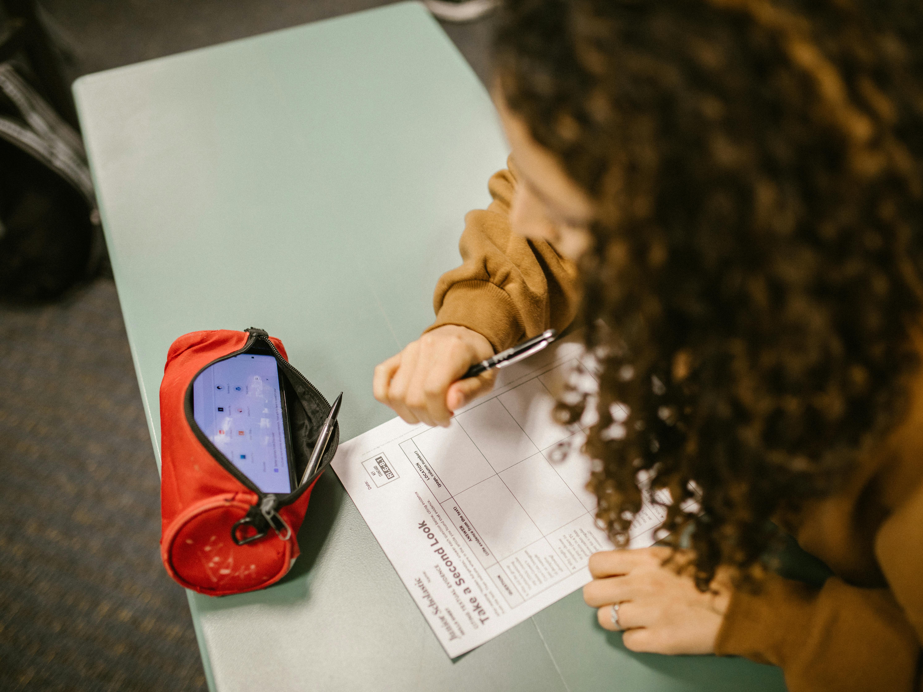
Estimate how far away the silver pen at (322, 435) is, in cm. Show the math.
Edge pixels: (343, 392), (304, 483)
Real span parallel to the image plane ≈ 10.0 cm
Span in pixels = sqrt((343 - 304)^2 + (483 - 392)^2) = 99 px
Focal length ≈ 640 px
Distance from the camera = focal length * real span / span in pixels = 640 * 10.0 / 99 = 64.6 cm
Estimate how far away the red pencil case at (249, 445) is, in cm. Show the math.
Edge pixels: (249, 329), (248, 591)
Real span parallel to the image plane ≈ 24.1 cm
Span in pixels = sqrt((249 - 248)^2 + (591 - 329)^2) = 262 px
Distance from the camera = focal length * real span / span in pixels = 640 * 24.1 / 262 = 58.9 cm
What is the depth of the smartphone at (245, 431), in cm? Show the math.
Edge pixels: (243, 353), (265, 493)
Real span parallel to the image plane ≈ 14.0 cm
Span in pixels = sqrt((265 - 243)^2 + (493 - 353)^2) = 142 px
Distance from the camera = focal length * real span / span in pixels = 640 * 14.0 / 142 = 63.1 cm
